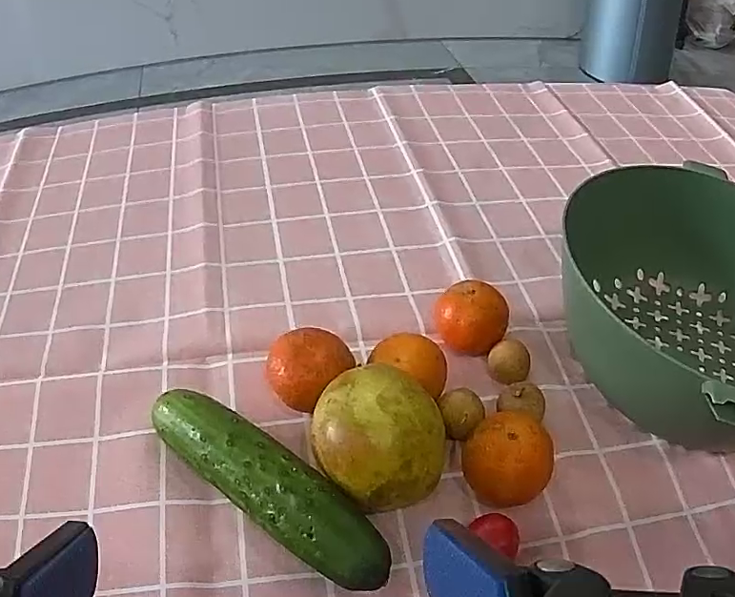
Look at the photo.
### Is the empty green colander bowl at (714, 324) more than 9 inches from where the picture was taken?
Yes

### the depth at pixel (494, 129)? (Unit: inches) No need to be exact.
About 25 inches

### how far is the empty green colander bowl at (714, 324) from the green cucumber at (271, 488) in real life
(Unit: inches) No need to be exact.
About 13 inches

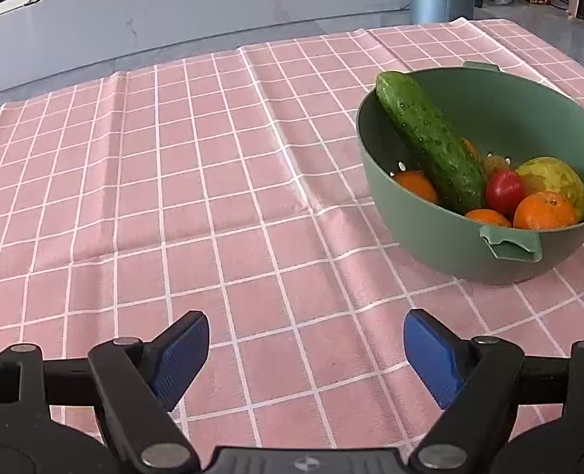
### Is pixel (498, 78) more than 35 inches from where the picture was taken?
No

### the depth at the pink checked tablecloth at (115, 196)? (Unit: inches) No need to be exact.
About 16 inches

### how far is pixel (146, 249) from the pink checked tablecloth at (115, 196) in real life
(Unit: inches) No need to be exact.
About 3 inches

